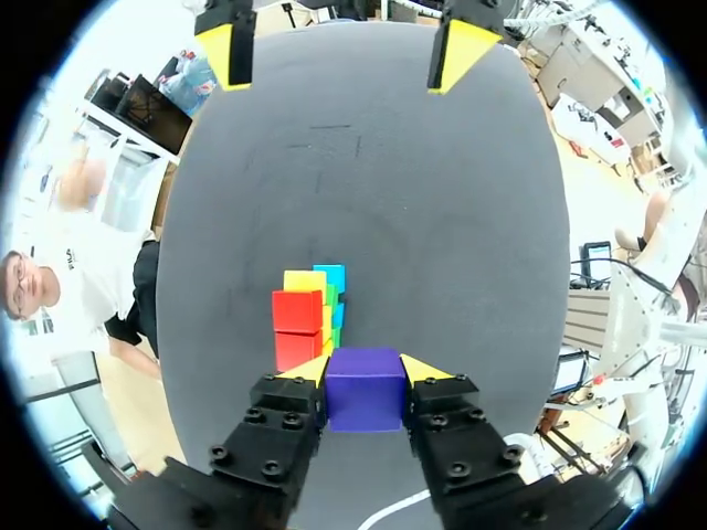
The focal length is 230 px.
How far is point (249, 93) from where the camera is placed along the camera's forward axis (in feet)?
0.992

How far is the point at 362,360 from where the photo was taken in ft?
0.331

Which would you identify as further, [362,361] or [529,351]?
[529,351]

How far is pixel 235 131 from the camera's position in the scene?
297 mm

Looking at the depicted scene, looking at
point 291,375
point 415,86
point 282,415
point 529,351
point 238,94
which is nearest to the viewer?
point 282,415

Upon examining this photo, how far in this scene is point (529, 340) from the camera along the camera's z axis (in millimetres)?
255

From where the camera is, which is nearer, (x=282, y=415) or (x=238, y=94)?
(x=282, y=415)

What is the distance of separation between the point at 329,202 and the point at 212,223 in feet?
0.601

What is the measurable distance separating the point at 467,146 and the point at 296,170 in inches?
9.56

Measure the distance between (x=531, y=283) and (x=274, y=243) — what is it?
35.0cm

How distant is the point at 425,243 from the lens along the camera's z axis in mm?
271

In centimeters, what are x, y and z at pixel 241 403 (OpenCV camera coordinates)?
(-18.4, 20.1, 27.2)

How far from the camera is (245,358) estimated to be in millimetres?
275

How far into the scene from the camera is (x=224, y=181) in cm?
29.1

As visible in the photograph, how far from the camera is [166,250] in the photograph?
29.2cm

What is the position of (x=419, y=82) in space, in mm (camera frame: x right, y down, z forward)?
(91, -311, 284)

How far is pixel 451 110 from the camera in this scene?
27.8cm

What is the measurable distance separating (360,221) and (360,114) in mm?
169

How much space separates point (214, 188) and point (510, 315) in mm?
466

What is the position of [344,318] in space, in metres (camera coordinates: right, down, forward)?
(-0.024, 0.058, 0.271)

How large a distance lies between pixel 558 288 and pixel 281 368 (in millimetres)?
367

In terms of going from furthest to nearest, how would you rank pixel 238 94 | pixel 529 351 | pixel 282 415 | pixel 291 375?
1. pixel 238 94
2. pixel 529 351
3. pixel 291 375
4. pixel 282 415
